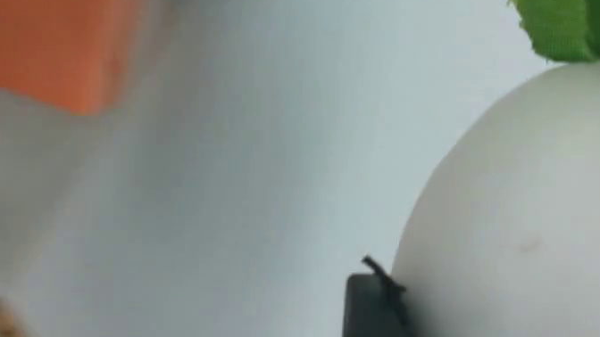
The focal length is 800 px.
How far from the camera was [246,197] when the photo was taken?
9.01 inches

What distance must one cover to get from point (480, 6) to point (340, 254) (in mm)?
79

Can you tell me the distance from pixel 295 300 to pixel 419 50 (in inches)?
3.14

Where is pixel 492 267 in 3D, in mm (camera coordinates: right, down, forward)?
(23, 12, 99)

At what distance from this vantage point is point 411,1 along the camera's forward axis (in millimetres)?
214

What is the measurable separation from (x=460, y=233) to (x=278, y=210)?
0.128 meters

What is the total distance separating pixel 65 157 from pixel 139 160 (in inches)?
0.84

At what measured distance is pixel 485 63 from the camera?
0.218 metres

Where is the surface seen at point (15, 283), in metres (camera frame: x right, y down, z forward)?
(-0.084, 0.034, 0.238)

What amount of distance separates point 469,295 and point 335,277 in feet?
0.441

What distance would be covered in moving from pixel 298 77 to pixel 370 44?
0.022 meters

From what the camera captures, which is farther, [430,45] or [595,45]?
[430,45]

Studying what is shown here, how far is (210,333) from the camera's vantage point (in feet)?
0.783

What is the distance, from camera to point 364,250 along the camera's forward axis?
0.231m

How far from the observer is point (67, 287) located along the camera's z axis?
238mm

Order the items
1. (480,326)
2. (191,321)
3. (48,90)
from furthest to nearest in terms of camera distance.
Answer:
(191,321) > (48,90) > (480,326)

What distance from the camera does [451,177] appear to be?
0.112m

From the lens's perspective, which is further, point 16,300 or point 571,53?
point 16,300

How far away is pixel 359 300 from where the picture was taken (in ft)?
0.346

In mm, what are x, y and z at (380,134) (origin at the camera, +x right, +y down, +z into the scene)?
(22, -10, 223)

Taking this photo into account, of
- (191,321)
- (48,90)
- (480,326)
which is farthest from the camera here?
(191,321)

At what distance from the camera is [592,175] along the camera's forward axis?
98 mm

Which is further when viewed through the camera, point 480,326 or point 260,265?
point 260,265
